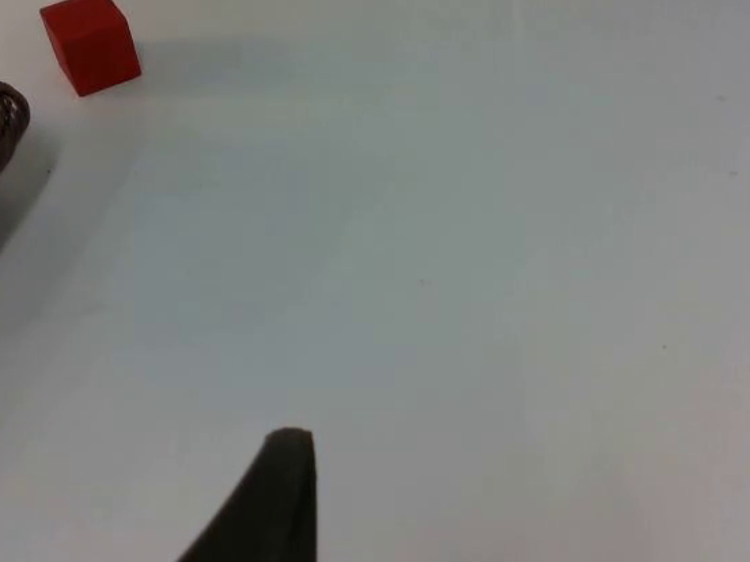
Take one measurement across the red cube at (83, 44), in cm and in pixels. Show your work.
Real span ≈ 5.2 cm
Opposite edges: (56, 54), (128, 28)
Span in the image = √((128 - 56)² + (54 - 28)²) = 77 px
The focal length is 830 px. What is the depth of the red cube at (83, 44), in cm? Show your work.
Distance from the camera = focal length × real span / span in the image = 830 × 5.2 / 77 = 56.1 cm
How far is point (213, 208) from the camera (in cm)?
53.2
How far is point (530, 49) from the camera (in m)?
0.63
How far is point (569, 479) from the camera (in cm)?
40.5
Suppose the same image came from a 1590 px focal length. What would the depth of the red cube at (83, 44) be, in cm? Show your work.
Distance from the camera = focal length × real span / span in the image = 1590 × 5.2 / 77 = 107.4 cm
